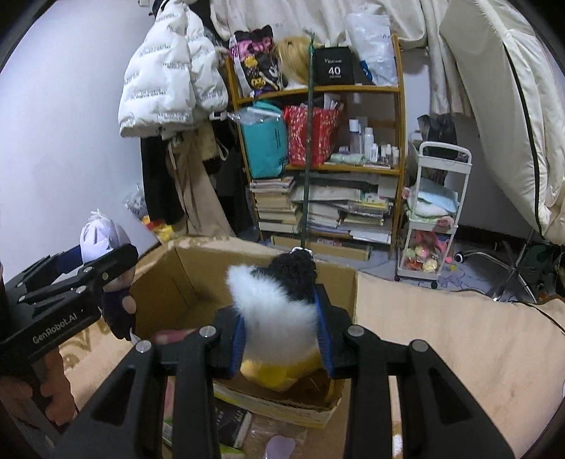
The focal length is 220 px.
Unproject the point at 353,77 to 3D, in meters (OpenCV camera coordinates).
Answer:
(0.267, -0.584, 0.624)

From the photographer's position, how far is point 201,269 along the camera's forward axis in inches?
11.43

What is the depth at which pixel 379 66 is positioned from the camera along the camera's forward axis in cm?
55.0

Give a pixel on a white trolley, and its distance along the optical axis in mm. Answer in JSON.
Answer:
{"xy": [432, 225], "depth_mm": 630}

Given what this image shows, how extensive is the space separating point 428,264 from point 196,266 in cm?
89.4

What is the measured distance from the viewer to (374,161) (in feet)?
2.666

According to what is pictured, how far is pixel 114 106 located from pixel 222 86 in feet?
2.188

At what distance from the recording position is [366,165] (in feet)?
2.629

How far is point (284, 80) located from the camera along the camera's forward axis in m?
0.781

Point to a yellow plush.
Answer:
(279, 374)

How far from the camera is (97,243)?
4.78 inches

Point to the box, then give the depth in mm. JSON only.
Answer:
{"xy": [198, 279], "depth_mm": 305}

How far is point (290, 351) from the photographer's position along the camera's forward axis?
95mm

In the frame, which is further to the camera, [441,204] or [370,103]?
[370,103]

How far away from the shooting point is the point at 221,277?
0.286 m

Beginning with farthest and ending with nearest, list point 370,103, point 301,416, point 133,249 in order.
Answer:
point 370,103 → point 133,249 → point 301,416

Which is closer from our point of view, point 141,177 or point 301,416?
point 301,416

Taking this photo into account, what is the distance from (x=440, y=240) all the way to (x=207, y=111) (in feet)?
4.159

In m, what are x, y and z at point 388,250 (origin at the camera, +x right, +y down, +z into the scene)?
(0.511, 0.078, 0.950)

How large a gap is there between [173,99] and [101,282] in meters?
0.730
